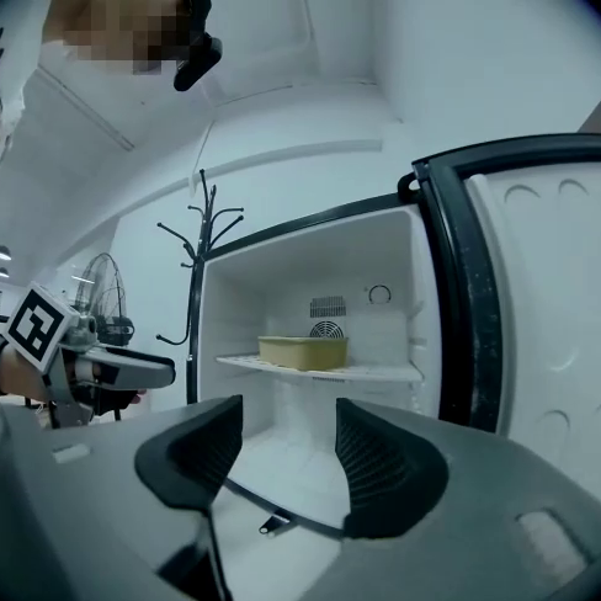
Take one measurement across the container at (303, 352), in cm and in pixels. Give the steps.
Real span: about 4.6 cm
Edge pixels: (302, 370), (303, 338)
Span in pixels = sqrt((303 - 302)^2 + (370 - 338)^2) = 32 px
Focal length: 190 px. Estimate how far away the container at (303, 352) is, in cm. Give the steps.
Depth = focal length * real span / span in pixels = 190 * 4.6 / 32 = 27.3 cm
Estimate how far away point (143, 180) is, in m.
1.183
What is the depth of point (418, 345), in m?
0.208
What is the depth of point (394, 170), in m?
0.719
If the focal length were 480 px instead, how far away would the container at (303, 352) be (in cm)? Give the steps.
Depth = focal length * real span / span in pixels = 480 * 4.6 / 32 = 69.0 cm
